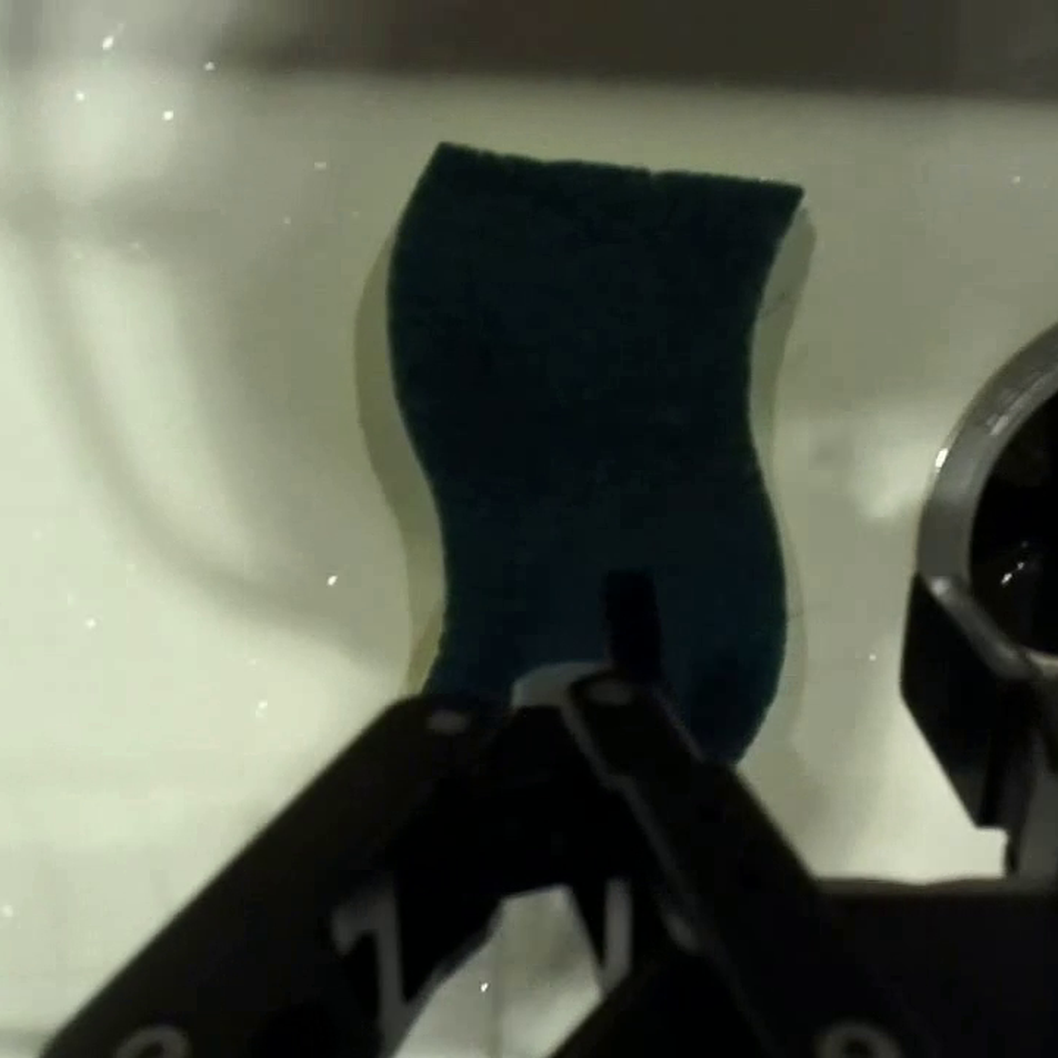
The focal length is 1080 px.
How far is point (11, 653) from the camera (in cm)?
23.3
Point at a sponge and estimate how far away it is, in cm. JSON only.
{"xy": [576, 269], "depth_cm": 20.4}
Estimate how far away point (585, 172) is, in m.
0.200
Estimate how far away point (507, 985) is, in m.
0.255
